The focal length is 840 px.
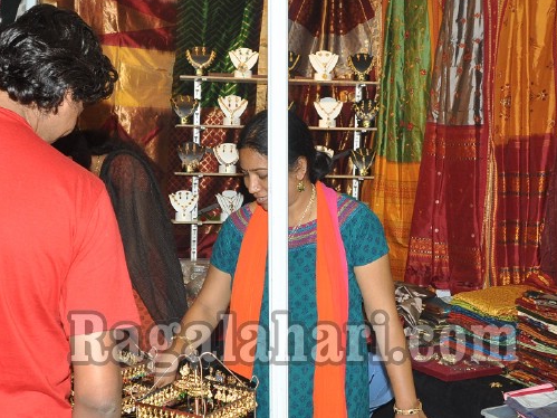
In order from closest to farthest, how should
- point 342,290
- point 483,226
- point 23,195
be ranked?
point 23,195 < point 342,290 < point 483,226

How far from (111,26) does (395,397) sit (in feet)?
8.30

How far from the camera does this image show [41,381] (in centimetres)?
135

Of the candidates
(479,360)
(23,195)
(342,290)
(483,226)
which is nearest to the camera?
(23,195)

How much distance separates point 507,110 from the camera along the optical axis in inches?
146

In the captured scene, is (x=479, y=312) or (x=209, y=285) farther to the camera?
(x=479, y=312)

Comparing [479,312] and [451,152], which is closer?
[479,312]

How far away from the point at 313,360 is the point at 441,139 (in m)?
1.92

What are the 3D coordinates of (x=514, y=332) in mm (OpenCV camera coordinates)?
(880, 460, 3130)

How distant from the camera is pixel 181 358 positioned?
1.69 metres

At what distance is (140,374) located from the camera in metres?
1.69

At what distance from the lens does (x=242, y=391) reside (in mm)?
1643

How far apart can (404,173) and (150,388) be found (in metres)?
2.75

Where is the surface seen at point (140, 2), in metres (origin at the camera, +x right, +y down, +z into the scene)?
(-0.68, -1.01, 4.07)

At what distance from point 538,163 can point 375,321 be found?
1.65 m

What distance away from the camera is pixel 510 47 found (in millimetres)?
3675

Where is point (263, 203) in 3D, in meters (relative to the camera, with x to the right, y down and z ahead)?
(-0.04, -0.01, 2.24)

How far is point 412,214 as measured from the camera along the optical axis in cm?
416

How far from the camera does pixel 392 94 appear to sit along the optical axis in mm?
4223

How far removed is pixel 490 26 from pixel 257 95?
122cm

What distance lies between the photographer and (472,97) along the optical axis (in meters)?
3.86

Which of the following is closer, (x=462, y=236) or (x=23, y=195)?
(x=23, y=195)

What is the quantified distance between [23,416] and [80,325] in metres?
0.17
